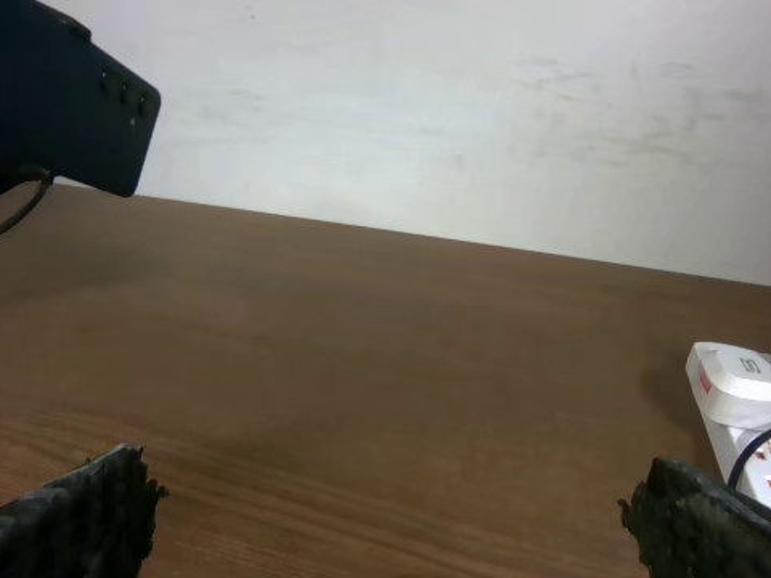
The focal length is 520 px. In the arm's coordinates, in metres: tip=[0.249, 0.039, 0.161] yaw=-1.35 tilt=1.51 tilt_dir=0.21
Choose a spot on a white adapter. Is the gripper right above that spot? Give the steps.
White adapter: at (750, 395)
Going straight down, the gripper lands: below the picture
Error right in the picture ≈ 0.221 m
Error up in the picture ≈ 0.182 m
Picture right, in the arm's axes = (cos(yaw), sin(yaw)) = (cos(-1.35), sin(-1.35)) = (0.219, -0.976)
Picture up, in the arm's axes = (-sin(yaw), cos(yaw)) = (0.976, 0.219)
Move = error right · picture right + error up · picture up = 0.221 · (0.219, -0.976) + 0.182 · (0.976, 0.219) = (0.226, -0.176) m
New position = tip + move = (0.249, 0.039) + (0.226, -0.176) = (0.475, -0.137) m
Length of the move = √(0.226² + (-0.176)²) = 0.286 m
Lined up (within 0.02 m)? 0.286 ≥ 0.02, so no
